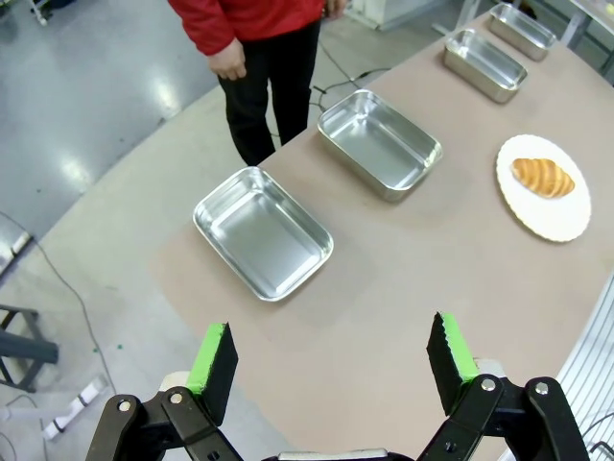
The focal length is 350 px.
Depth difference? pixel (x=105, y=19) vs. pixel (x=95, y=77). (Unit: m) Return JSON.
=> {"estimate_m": 0.30}
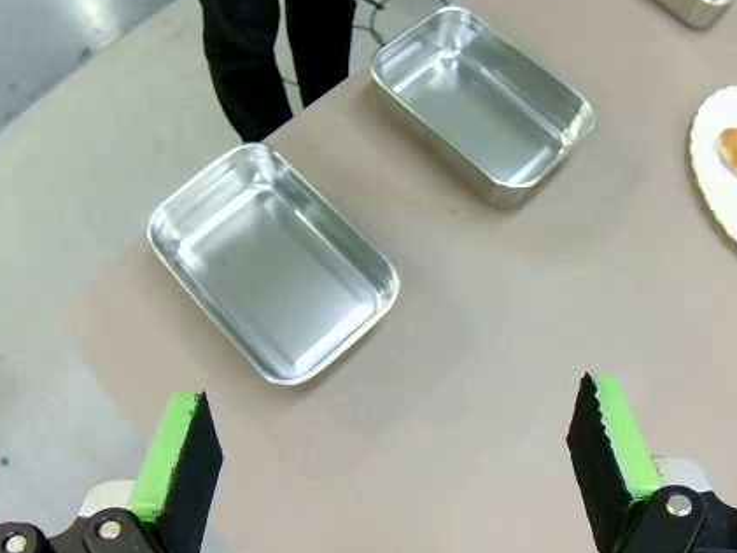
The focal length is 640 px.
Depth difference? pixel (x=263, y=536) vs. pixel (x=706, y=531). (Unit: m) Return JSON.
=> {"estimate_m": 0.36}
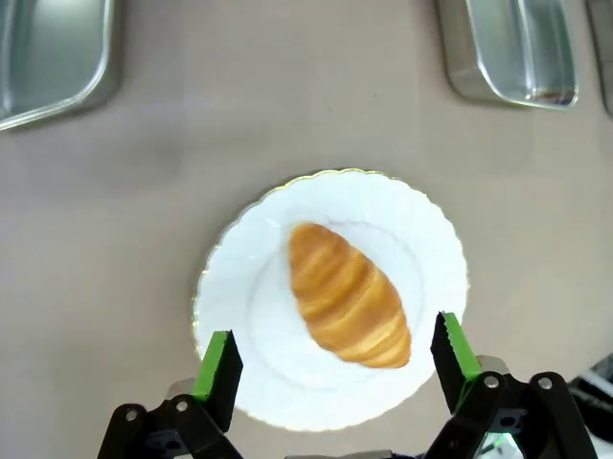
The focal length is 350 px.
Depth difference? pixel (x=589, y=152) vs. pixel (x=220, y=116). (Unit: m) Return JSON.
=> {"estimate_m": 0.08}
